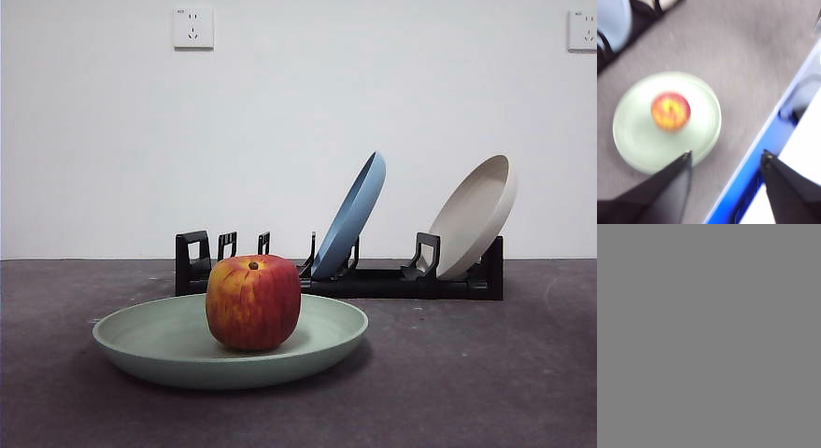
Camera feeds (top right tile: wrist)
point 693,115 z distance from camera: 445 millimeters
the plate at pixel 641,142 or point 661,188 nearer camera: point 661,188
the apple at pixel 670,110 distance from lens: 390 millimeters
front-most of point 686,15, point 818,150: point 818,150
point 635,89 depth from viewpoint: 456 millimeters
